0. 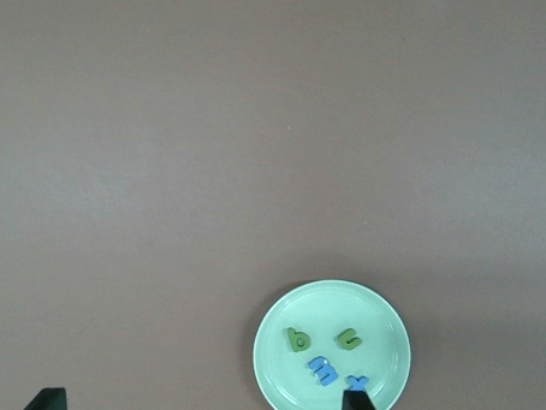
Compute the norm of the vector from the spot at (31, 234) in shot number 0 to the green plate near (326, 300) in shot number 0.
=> roughly 16in
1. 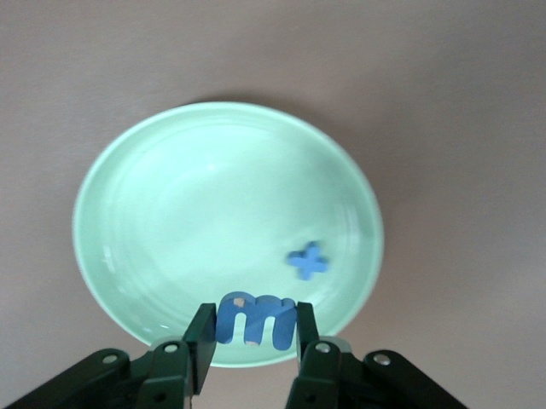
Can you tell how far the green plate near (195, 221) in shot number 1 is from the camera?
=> roughly 9in
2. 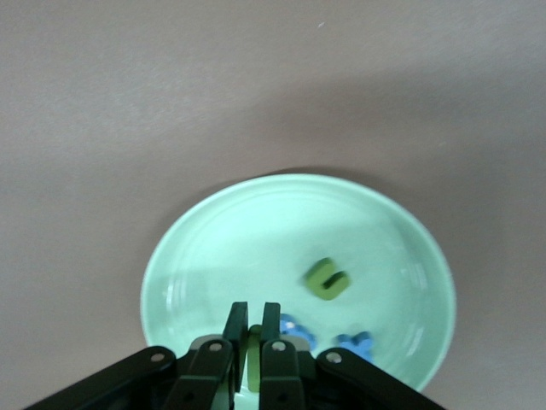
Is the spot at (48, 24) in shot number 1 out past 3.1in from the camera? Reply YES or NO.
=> YES
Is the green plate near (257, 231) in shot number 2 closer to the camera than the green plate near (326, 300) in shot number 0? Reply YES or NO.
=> YES
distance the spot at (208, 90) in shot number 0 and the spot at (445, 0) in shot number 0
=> roughly 13in
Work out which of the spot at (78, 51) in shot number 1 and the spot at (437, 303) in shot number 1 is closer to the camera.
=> the spot at (78, 51) in shot number 1
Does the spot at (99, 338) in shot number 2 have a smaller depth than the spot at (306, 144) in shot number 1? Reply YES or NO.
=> NO
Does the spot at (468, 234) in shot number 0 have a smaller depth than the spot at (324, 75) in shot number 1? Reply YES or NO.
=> NO
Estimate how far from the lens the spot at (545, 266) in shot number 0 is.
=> roughly 25in
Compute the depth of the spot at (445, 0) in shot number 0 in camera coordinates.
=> roughly 25in
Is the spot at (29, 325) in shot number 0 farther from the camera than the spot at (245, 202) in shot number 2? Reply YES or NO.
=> YES
